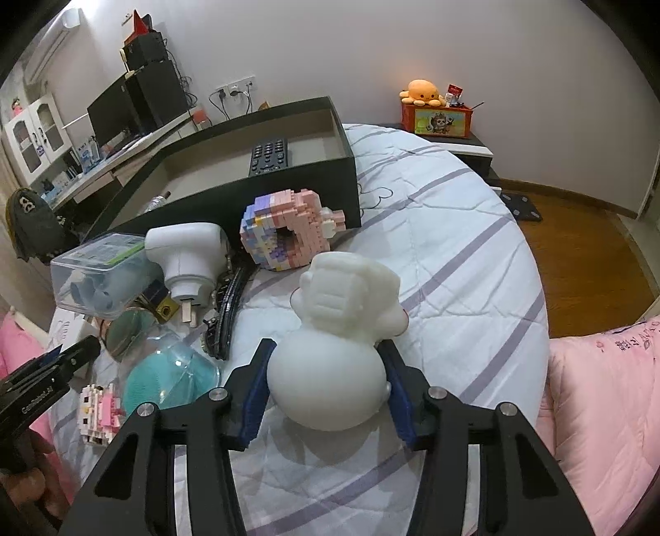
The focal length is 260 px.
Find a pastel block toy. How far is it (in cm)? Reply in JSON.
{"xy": [287, 226], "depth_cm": 14.2}
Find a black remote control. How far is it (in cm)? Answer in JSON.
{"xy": [269, 157], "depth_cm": 25.2}
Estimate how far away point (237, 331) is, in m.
0.143
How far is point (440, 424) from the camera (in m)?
0.060
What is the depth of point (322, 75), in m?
0.969
